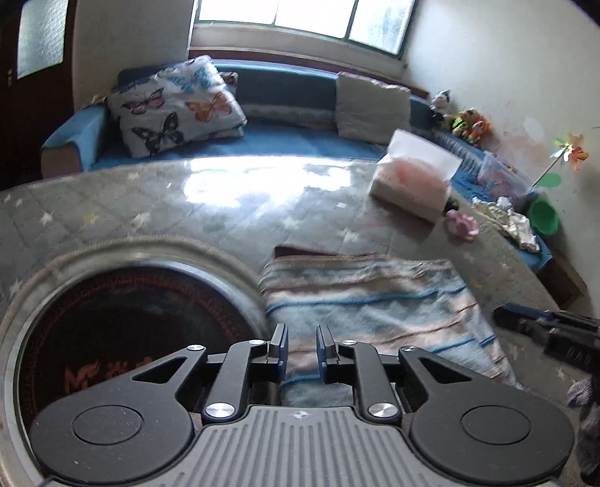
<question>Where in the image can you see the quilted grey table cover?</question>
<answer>[187, 209]</answer>
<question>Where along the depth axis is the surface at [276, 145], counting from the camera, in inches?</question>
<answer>roughly 51.7 inches</answer>
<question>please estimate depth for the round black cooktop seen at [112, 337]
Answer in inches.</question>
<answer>roughly 7.2 inches</answer>
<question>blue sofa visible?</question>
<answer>yes</answer>
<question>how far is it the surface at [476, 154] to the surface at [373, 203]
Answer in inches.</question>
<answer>roughly 67.2 inches</answer>
